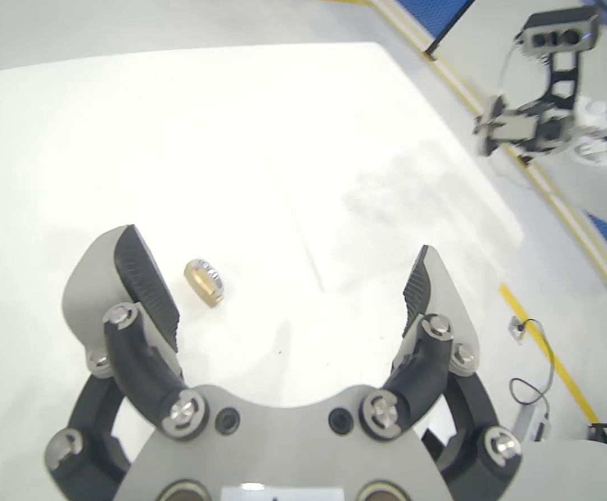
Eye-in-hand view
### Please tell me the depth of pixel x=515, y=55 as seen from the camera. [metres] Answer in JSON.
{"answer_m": 2.065}

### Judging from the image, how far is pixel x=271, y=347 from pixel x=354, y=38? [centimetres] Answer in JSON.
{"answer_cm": 251.9}

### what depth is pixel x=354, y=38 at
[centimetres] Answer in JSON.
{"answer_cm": 200.7}

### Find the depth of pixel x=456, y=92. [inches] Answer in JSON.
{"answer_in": 99.3}

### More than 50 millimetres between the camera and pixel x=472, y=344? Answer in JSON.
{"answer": true}

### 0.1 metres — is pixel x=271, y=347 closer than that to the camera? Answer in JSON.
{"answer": false}

